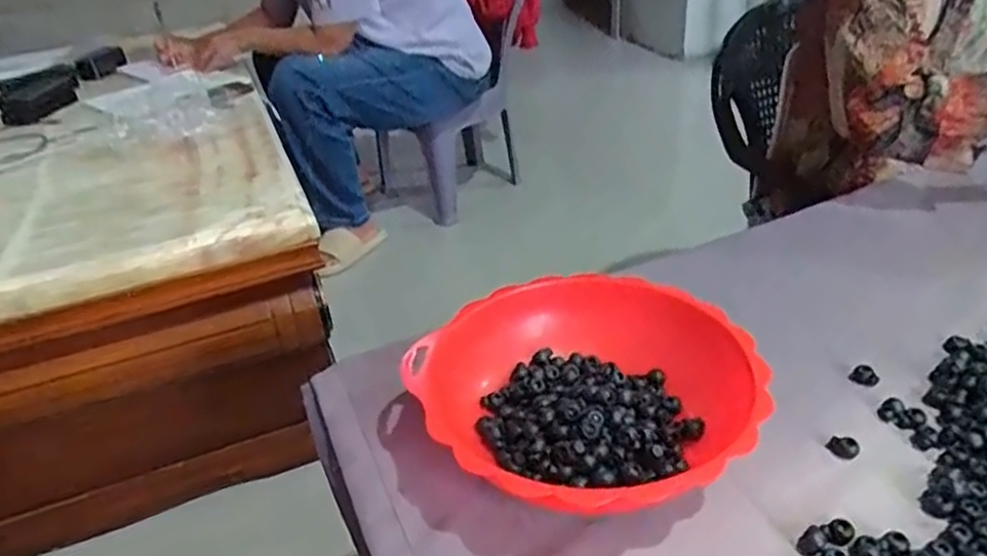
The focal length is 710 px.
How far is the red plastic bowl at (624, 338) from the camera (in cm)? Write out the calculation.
Edge pixels: (399, 374), (773, 377)
Physical size ≈ 27.4 cm
Size in the image = √((773 − 399)² + (377 − 374)²) = 374 px
Distance = focal length × physical size ÷ size in the image = 710 × 27.4 ÷ 374 = 52.0 cm
